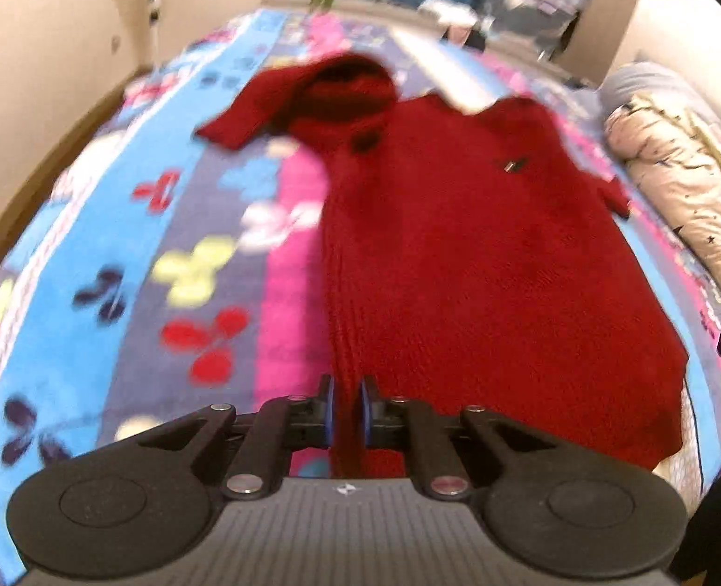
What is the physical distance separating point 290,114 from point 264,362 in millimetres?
318

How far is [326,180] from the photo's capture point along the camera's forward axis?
1.142 ft

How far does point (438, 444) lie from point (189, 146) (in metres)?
0.42

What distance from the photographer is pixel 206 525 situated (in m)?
0.04

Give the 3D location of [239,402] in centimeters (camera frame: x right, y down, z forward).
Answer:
(-7.3, 6.6, 19.4)

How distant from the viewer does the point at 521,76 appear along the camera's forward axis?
100.7cm

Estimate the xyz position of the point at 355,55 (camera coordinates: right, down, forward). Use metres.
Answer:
(-0.003, -0.303, 0.369)

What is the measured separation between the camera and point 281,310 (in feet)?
0.79

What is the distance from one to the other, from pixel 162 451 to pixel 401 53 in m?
1.03

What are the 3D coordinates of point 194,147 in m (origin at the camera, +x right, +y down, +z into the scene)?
(-0.197, -0.175, 0.355)

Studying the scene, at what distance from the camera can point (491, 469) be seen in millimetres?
68

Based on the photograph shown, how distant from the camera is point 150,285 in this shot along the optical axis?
0.23 meters

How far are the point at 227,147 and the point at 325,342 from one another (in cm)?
27.0

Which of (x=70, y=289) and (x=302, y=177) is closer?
(x=70, y=289)

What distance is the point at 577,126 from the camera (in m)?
0.78

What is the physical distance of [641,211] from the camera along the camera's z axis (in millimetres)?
522

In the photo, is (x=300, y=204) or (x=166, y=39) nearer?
(x=300, y=204)

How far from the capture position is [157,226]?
270 mm

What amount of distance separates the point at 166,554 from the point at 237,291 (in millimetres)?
221

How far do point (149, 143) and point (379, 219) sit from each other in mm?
322

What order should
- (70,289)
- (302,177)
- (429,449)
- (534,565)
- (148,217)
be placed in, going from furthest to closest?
(302,177) > (148,217) > (70,289) > (429,449) > (534,565)

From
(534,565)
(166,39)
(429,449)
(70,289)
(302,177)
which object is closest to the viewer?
(534,565)

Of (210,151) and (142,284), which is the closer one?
(142,284)
